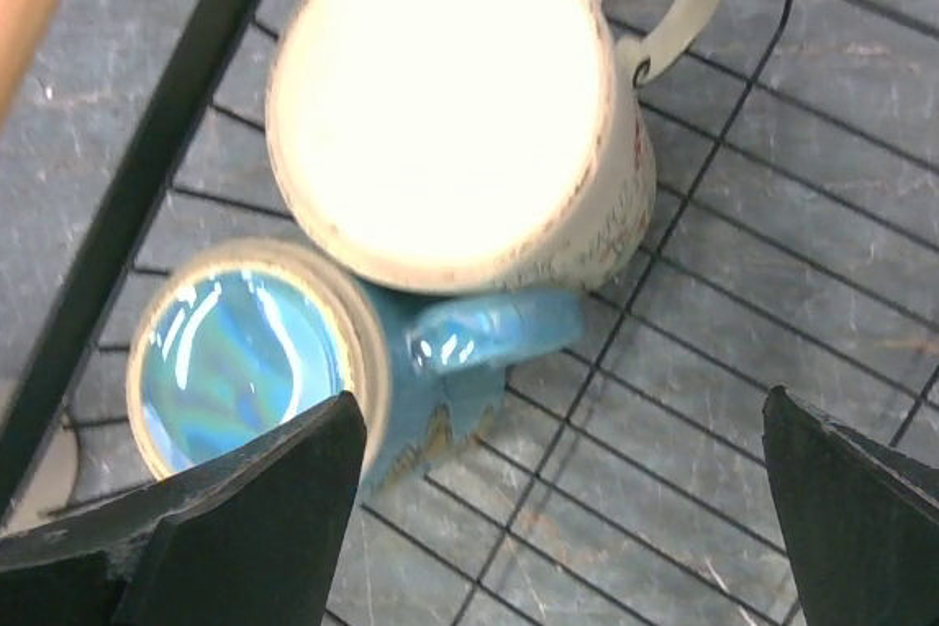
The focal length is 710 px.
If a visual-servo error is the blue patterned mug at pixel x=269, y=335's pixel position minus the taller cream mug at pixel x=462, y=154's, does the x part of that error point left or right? Left
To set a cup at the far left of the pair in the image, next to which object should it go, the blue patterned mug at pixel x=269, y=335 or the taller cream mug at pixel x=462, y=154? The blue patterned mug
